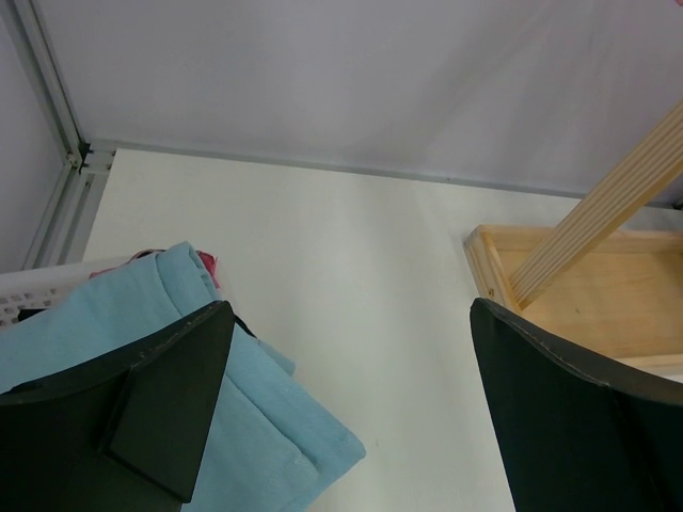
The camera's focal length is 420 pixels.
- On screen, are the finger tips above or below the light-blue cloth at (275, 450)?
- Above
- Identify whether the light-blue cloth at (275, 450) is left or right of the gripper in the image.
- Left
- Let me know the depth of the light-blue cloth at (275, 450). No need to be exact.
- 279 millimetres
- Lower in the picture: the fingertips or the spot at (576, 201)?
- The fingertips
